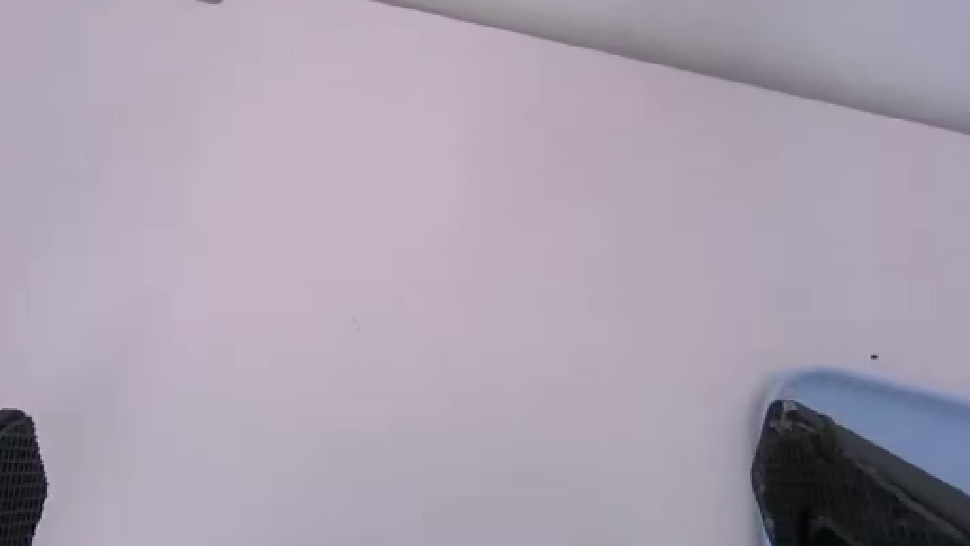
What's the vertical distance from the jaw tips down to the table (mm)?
226 mm
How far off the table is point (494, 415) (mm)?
0 mm
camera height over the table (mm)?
324 mm
